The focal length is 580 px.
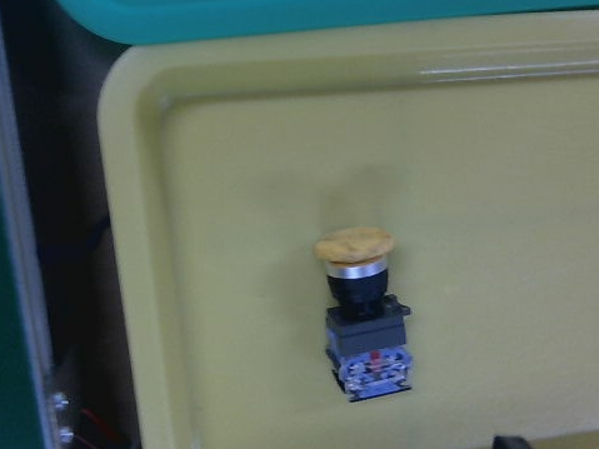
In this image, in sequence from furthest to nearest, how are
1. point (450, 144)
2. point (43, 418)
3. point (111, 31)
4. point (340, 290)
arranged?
point (450, 144) → point (340, 290) → point (111, 31) → point (43, 418)

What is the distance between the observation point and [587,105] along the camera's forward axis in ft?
0.987

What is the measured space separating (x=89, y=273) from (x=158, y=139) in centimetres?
7.4

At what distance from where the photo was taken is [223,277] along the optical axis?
284mm

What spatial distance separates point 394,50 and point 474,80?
0.188ft

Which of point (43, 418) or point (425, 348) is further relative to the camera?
point (425, 348)

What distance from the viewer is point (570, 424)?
13.03 inches

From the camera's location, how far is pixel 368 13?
0.804 ft

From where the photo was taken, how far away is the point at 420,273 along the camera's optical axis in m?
0.299

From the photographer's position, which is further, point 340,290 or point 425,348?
point 425,348

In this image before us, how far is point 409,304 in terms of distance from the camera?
301 mm

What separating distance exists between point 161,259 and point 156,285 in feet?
0.041

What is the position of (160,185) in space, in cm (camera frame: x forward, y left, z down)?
(26.0, 6.3, -1.8)

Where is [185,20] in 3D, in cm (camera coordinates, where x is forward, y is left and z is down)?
(23.5, 4.6, -8.3)

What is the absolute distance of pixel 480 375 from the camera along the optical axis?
315 mm

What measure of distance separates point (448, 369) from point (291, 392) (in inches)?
3.34

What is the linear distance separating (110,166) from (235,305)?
9.4 cm

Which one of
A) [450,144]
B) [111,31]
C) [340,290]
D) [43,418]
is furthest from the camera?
[450,144]

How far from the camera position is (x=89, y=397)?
0.899 feet

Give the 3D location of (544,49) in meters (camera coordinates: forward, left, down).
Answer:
(0.268, -0.111, -0.079)

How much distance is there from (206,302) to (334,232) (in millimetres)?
72

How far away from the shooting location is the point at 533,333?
1.038 ft
